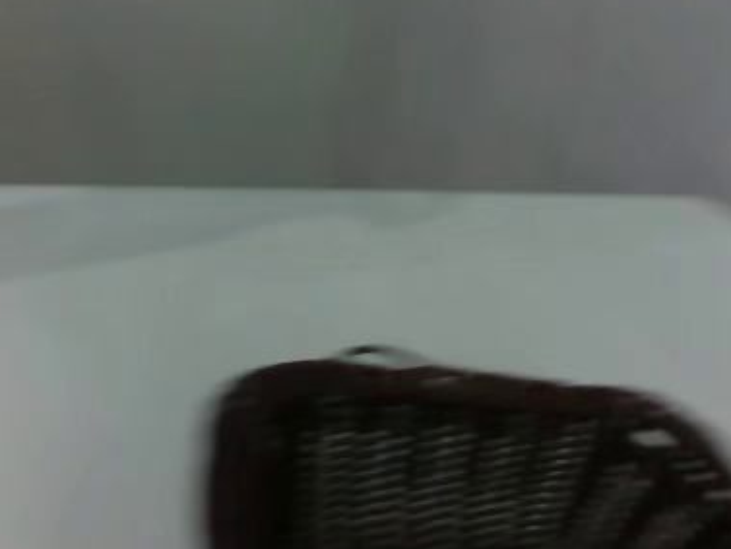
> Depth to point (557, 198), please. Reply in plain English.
Approximately 72.8 cm.
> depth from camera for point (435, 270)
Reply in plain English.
64.3 cm, roughly.
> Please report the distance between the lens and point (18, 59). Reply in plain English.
The camera is 106.5 cm from point (18, 59).
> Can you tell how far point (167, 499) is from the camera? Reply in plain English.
Its depth is about 48.3 cm.
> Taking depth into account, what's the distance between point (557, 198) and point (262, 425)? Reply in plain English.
The distance is about 37.8 cm.
